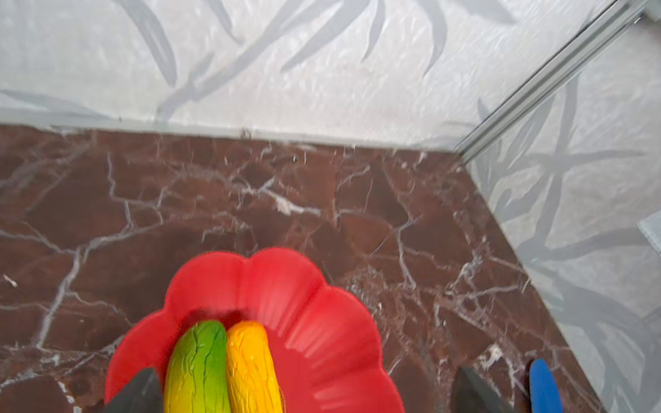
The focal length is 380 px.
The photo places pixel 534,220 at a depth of 72.8cm.
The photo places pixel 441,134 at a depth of 75.2cm.
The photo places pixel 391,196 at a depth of 60.4cm.
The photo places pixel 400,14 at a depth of 47.1cm.
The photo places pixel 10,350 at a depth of 28.1cm.
